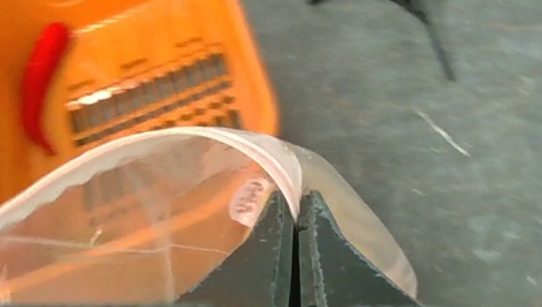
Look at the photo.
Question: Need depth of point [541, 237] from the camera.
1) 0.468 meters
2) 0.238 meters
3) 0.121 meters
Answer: 1

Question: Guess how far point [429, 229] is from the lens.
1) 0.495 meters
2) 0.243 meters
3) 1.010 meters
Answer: 1

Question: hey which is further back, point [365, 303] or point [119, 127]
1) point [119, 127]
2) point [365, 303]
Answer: 1

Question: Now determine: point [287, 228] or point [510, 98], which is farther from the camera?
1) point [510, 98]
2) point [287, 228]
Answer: 1

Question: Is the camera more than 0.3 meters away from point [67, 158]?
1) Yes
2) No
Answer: 1

